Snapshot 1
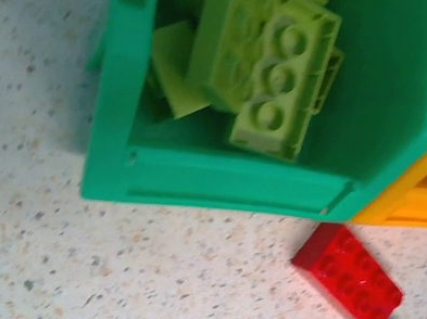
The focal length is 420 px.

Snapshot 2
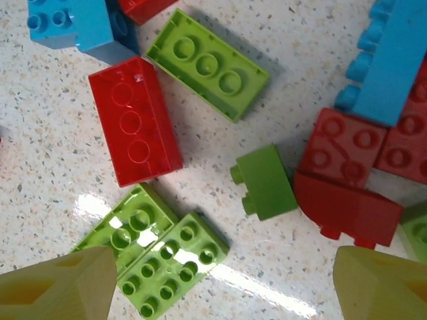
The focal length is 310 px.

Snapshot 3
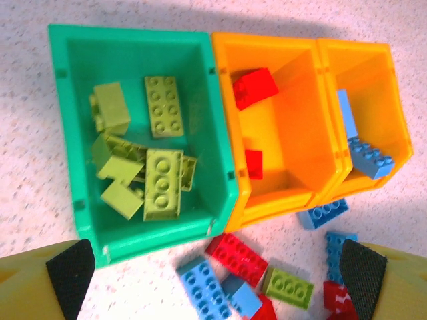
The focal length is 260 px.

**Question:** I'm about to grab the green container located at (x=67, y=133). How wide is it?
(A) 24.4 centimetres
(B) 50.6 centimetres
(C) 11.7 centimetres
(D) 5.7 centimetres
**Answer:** (C)

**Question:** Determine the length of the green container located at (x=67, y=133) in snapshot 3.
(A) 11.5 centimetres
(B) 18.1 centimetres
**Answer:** (B)

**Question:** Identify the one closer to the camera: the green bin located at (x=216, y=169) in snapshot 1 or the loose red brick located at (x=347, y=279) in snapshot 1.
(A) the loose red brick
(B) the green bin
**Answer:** (B)

